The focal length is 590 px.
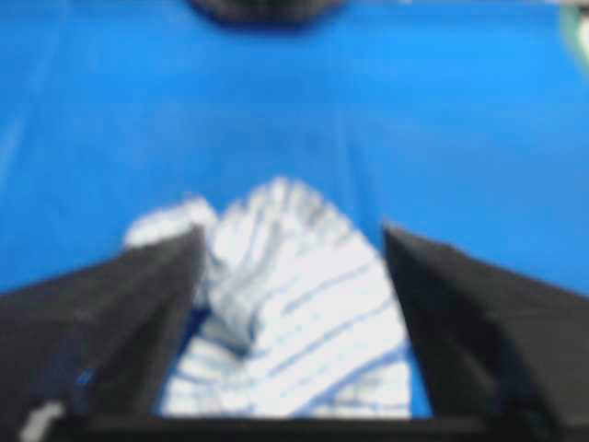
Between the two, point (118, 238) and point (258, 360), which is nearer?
point (258, 360)

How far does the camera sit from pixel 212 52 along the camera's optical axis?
0.571m

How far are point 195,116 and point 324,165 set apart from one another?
12.3cm

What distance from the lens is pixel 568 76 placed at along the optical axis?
562 millimetres

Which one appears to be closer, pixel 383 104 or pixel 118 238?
pixel 118 238

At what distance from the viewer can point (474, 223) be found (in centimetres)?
42.8

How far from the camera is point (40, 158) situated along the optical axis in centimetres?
46.3

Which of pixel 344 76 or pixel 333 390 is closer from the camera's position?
pixel 333 390

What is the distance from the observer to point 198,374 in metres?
0.328

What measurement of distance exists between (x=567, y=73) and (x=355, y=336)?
0.386 metres

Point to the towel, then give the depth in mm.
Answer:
(295, 322), 343 mm

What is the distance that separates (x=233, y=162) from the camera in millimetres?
465

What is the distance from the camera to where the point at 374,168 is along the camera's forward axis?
18.34 inches

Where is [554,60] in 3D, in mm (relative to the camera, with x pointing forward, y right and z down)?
(580, 269, -156)

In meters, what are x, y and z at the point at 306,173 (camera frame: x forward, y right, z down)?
(0.459, 0.018, -0.034)

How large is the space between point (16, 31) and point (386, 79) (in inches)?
14.79

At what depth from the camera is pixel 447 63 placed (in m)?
0.570

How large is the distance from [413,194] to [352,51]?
0.659 feet
